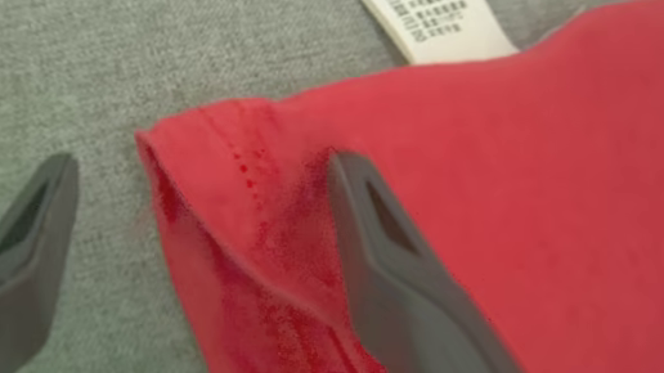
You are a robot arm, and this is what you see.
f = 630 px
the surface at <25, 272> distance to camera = 0.077 metres
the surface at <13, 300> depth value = 0.075 metres
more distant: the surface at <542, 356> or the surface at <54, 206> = The surface at <542, 356>
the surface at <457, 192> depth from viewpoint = 0.122 metres
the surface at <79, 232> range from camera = 0.103 metres
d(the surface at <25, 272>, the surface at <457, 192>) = 0.078 metres
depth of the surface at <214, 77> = 0.120 metres
